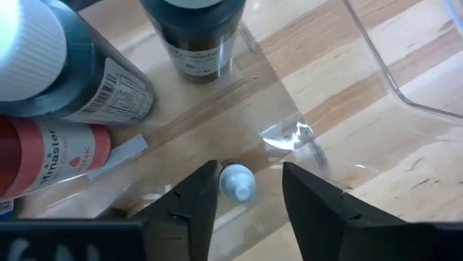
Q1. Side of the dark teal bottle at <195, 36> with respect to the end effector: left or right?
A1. Left for the dark teal bottle at <195, 36>.

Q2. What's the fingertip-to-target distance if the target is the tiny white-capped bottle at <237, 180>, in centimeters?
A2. roughly 1.3 cm

